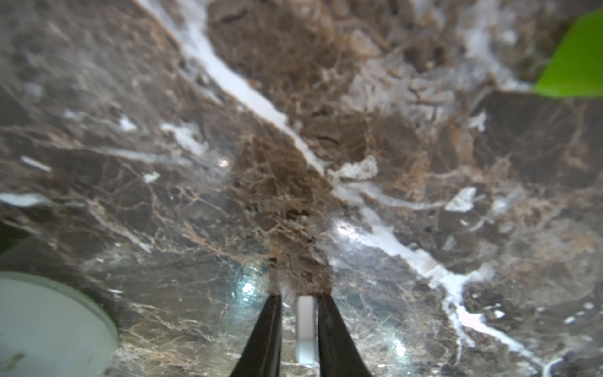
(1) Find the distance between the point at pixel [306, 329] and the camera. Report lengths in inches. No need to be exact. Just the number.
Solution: 3
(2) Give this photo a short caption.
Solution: Gripper over brown veined marble
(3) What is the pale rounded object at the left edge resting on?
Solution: A brown marble-patterned surface
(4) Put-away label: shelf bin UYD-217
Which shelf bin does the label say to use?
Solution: The label says shelf bin UYD-217.
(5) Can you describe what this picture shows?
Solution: A dark two-fingered gripper points over a shiny brown marble-patterned surface with white veins, with a pale rounded object at the lower left and something bright green in the upper right corner.
